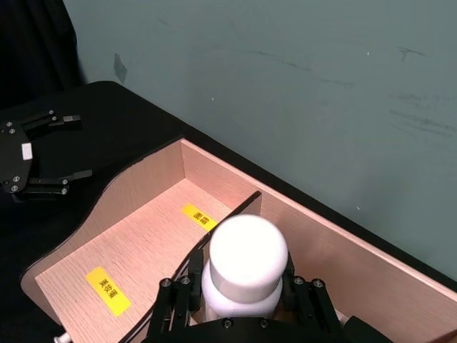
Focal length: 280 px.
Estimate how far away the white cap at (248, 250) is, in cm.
12.4
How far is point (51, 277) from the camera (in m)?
0.237
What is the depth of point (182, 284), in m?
0.136
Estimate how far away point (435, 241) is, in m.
0.328
